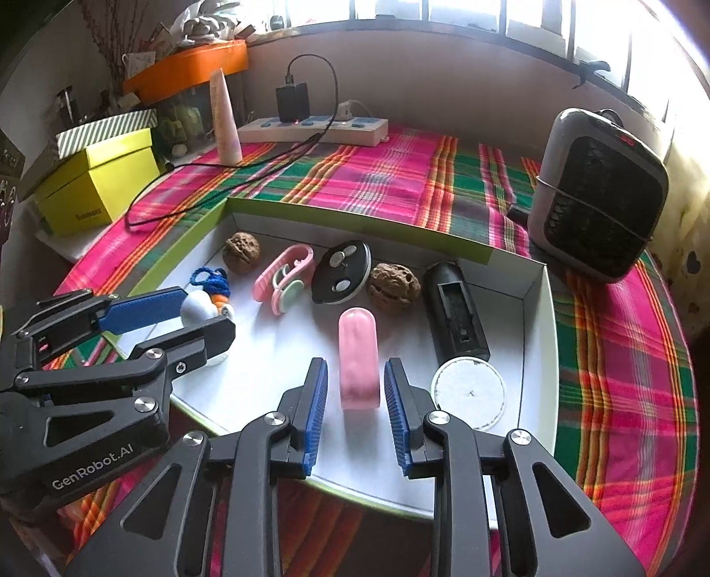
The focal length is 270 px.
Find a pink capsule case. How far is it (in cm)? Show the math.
Location: (358, 355)
Edge pixels: (356, 307), (360, 410)
Size in the image = sqrt((360 - 356)^2 + (410 - 307)^2) = 103 px
True size: about 4.9 cm
Distance from the camera = focal length * true size / size in the image = 270 * 4.9 / 103 = 12.8 cm
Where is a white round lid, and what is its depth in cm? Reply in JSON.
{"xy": [468, 393], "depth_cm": 9.8}
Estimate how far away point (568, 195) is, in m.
0.147
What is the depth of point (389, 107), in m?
0.426
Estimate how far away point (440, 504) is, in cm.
5.0
